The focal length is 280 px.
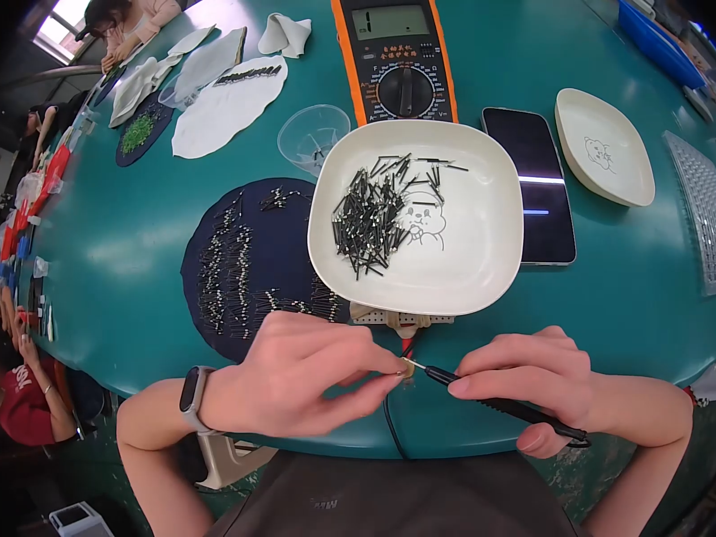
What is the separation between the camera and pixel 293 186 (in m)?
0.259

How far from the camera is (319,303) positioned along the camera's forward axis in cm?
23.7

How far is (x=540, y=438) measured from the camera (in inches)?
3.58

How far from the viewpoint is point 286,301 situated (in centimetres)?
24.1

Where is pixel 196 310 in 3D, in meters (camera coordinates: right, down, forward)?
(-0.173, 0.042, 0.256)

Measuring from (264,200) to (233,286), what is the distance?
92 mm

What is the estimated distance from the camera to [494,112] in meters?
0.226

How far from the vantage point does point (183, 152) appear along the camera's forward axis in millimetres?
305

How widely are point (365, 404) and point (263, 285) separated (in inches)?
5.85

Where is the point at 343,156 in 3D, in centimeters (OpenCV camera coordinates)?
(-1.1, -8.8, 20.5)

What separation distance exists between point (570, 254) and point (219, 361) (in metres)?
0.358

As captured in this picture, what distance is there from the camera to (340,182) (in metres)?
0.209

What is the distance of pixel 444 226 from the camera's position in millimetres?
197

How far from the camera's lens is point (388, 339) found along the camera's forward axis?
21.4cm

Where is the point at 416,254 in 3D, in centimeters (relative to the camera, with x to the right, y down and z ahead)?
(4.2, -1.0, 19.7)
